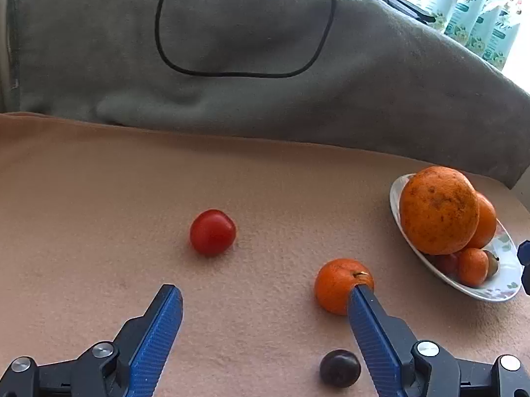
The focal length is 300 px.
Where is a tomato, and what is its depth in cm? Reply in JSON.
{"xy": [212, 232], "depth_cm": 20.4}
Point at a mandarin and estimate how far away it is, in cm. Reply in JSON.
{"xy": [339, 286], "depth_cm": 18.6}
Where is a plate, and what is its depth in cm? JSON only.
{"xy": [503, 276], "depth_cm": 23.7}
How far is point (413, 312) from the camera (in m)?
0.211
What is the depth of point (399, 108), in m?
0.309
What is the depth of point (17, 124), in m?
0.221
